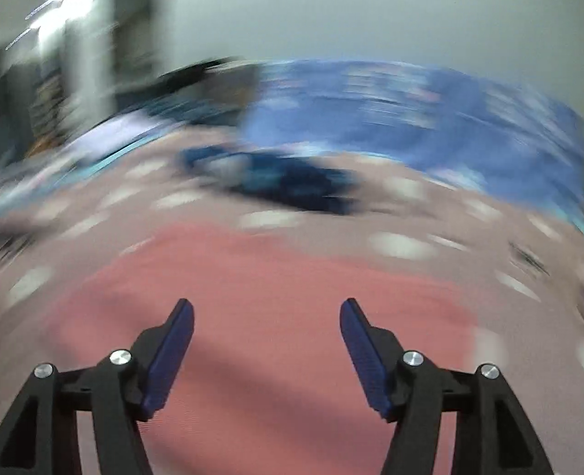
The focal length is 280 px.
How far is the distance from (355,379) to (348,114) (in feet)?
3.371

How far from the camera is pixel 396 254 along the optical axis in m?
0.319

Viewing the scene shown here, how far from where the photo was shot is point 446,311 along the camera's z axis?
0.233 meters

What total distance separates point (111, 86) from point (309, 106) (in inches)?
103.71

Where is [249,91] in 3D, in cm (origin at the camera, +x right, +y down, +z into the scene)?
(-19.1, -70.2, 120.2)

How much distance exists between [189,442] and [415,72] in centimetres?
120.9

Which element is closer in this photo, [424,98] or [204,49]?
[424,98]

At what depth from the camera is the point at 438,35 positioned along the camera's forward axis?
860 mm

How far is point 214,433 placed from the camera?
0.463 ft

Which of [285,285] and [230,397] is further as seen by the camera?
[285,285]

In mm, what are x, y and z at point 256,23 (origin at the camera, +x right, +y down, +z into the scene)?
(-170, -1191, 1216)

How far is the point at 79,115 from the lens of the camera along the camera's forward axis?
252.8cm

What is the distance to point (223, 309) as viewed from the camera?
233mm

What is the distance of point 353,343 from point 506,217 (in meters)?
0.639

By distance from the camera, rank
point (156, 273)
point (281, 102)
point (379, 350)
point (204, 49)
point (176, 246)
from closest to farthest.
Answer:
point (379, 350), point (156, 273), point (176, 246), point (281, 102), point (204, 49)

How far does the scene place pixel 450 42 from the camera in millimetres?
850

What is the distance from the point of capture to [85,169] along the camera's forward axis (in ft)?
1.880

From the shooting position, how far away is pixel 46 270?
244 millimetres

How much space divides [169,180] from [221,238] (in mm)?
272

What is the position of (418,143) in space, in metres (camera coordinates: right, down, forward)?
(0.466, -0.332, 0.902)

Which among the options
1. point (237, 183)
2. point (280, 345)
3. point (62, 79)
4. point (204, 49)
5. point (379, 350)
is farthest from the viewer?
point (62, 79)

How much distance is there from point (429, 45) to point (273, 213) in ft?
3.725

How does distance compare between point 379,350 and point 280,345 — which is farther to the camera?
point 280,345
